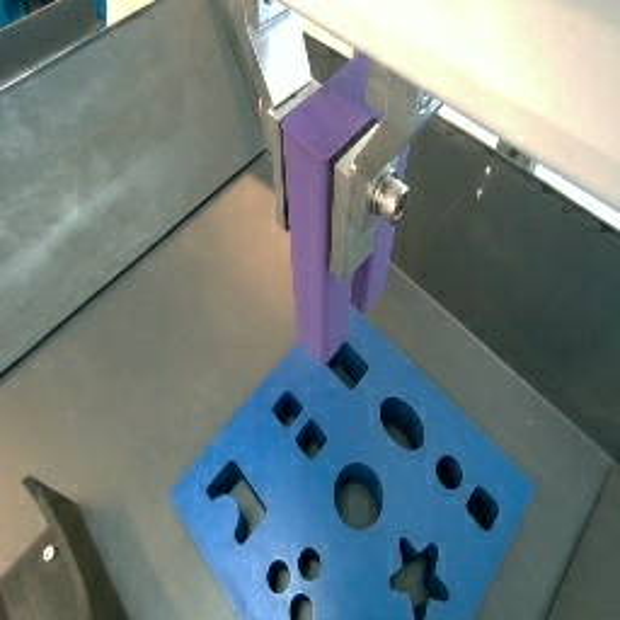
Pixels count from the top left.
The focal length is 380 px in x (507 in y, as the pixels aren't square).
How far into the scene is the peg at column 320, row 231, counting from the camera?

5.4 inches, roughly.

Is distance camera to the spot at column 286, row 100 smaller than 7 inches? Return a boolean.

true

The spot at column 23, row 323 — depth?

17.8 inches from the camera.

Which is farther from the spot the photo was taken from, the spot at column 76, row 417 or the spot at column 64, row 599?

The spot at column 76, row 417 is more distant.

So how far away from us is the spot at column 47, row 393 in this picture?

17.3 inches from the camera.

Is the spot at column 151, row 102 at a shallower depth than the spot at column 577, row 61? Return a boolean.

false

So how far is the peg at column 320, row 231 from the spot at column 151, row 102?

17.8 inches or so.

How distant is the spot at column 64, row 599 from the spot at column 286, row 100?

Estimated: 15.5 inches.

